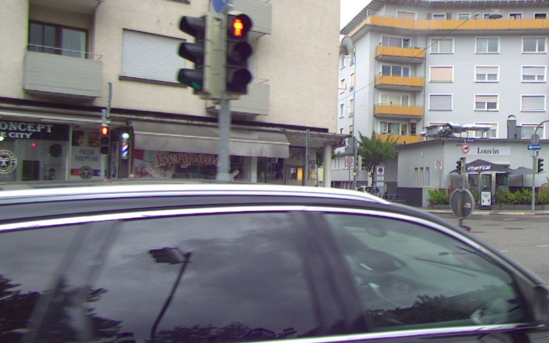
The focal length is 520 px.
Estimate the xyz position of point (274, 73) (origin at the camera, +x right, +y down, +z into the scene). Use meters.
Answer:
(0.05, -3.67, 20.52)

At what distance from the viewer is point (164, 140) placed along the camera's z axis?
1784cm

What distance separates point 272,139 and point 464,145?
16.9 metres

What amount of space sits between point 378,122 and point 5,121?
132 ft

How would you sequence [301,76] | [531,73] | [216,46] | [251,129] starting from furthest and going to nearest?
[531,73] > [301,76] > [251,129] > [216,46]

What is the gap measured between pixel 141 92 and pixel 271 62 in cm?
515

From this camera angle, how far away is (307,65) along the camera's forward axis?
21.3 meters

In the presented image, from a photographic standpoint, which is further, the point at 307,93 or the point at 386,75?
the point at 386,75

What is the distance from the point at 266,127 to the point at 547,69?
40765 millimetres

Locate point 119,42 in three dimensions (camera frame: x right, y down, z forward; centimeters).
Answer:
(-508, -411, 1796)

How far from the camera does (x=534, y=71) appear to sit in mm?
49899

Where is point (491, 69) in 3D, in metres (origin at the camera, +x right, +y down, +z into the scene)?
(21.82, -9.88, 50.61)

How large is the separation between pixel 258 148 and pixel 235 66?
13904mm

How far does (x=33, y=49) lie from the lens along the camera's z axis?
1571cm

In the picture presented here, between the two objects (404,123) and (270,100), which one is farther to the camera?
(404,123)

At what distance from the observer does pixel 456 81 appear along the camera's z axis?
51227 millimetres

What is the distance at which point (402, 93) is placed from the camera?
52.4m

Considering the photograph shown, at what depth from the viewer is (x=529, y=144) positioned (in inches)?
1177

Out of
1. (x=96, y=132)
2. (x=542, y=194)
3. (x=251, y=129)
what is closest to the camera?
(x=96, y=132)

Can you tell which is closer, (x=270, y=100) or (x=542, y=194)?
(x=270, y=100)

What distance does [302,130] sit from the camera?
835 inches

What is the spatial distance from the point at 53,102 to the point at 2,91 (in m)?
1.44

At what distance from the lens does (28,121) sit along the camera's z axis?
55.1ft
